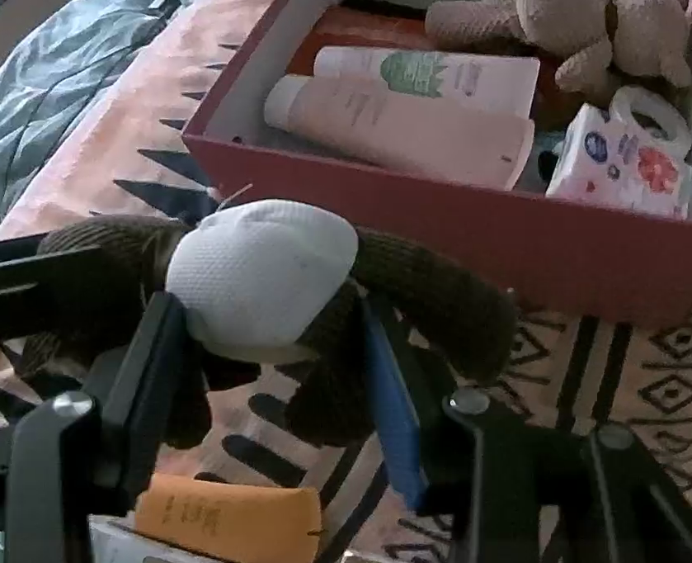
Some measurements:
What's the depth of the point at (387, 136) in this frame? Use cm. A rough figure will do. It's 27 cm away.
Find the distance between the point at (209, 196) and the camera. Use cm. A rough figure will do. I'd estimate 37 cm.
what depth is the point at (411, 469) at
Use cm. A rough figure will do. Around 8 cm.
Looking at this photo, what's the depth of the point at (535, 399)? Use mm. 260 mm from the camera.
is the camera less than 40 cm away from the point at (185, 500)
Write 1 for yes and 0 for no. 1
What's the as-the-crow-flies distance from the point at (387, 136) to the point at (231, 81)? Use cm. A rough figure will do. About 10 cm, straight-line.
